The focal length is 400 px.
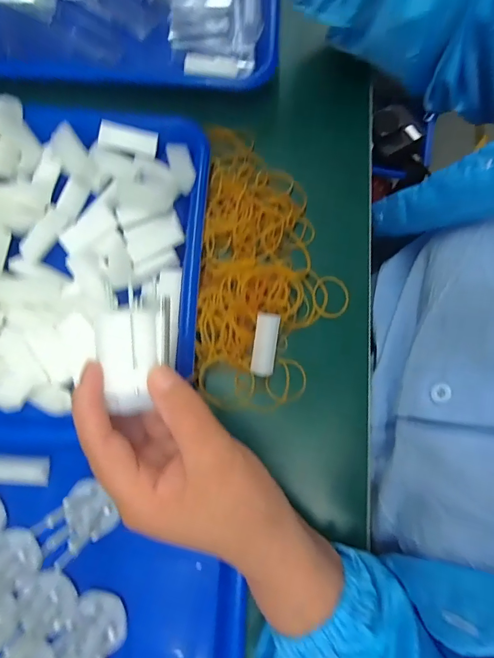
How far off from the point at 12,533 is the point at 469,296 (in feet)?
1.14

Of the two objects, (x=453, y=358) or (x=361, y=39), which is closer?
(x=453, y=358)

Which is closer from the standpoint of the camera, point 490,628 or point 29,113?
point 490,628

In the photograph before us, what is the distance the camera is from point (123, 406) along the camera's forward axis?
0.21 metres

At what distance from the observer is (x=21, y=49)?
362 mm

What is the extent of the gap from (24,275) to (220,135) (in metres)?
0.20

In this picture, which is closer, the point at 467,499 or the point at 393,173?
the point at 467,499

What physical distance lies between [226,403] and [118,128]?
9.32 inches

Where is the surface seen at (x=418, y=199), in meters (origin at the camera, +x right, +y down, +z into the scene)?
(0.122, -0.093, 0.287)

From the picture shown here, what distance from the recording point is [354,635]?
0.22 meters

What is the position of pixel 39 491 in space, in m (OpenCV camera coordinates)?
(-0.155, 0.121, 0.299)

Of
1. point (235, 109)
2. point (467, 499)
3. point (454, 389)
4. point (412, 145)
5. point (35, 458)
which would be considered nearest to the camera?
point (467, 499)

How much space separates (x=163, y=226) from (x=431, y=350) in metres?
0.22

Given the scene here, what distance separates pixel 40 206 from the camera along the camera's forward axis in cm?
32.6

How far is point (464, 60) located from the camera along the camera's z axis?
303 millimetres

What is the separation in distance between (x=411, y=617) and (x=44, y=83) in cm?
47.8

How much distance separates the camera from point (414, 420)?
0.25m

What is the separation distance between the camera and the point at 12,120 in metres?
0.31

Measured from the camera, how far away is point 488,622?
0.544 ft

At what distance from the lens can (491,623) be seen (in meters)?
0.17

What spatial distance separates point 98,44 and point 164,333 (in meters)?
0.30

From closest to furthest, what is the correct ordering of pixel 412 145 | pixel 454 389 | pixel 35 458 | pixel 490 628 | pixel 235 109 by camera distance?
pixel 490 628
pixel 454 389
pixel 35 458
pixel 235 109
pixel 412 145

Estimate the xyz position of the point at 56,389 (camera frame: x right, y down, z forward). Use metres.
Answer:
(-0.134, 0.043, 0.283)
